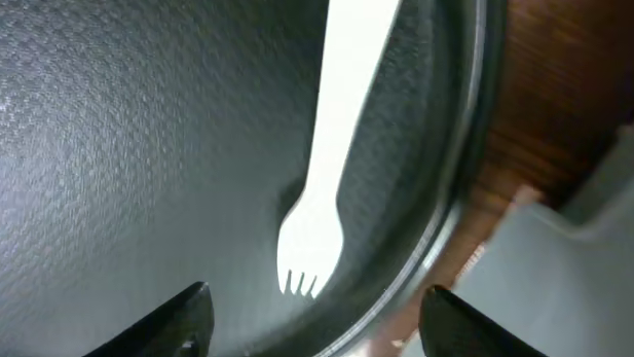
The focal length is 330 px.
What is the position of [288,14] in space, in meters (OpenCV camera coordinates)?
(-0.010, -0.056, 0.113)

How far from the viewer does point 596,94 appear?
4.89 inches

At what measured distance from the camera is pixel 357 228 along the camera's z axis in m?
0.15

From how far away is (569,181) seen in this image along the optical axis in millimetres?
137

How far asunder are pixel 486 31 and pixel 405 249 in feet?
0.30

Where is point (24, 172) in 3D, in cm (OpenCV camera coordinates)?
(-12.4, -0.3, 14.0)

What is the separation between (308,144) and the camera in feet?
0.43

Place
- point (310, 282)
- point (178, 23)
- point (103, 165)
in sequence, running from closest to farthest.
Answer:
point (178, 23)
point (103, 165)
point (310, 282)

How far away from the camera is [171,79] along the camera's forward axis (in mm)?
123

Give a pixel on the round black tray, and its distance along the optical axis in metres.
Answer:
(113, 148), 0.135 metres

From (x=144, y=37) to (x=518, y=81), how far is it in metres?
0.14

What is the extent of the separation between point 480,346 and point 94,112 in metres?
0.15

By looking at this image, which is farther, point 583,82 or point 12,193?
point 12,193

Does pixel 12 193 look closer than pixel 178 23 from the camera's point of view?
No

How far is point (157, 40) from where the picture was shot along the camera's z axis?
0.12 metres

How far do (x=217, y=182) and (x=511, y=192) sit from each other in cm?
12.4

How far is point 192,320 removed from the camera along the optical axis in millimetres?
80

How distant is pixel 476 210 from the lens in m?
0.14

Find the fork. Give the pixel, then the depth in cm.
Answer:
[328,170], 13.6 cm
